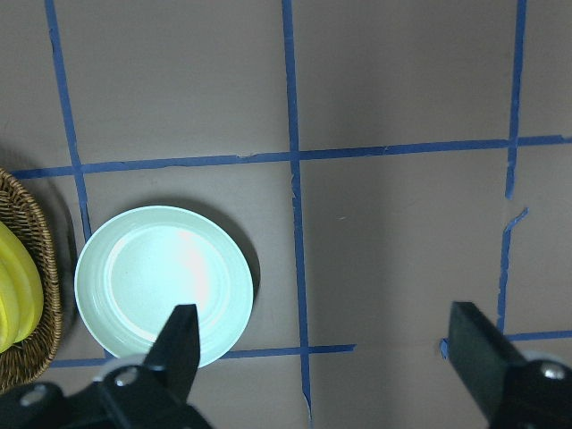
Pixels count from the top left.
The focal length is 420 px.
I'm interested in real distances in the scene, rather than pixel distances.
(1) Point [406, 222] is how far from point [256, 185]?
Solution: Straight line: 17.2 cm.
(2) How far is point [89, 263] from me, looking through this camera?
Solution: The camera is 45.7 cm from point [89, 263].
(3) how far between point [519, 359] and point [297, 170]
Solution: It comes to 36.2 cm.
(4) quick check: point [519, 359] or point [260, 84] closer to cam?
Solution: It looks like point [519, 359] is nearer.
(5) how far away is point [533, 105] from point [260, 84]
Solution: Best guess: 29.1 cm.
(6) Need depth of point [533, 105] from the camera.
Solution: 44.5 cm or so.
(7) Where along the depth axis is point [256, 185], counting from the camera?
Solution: That's 46.0 cm.
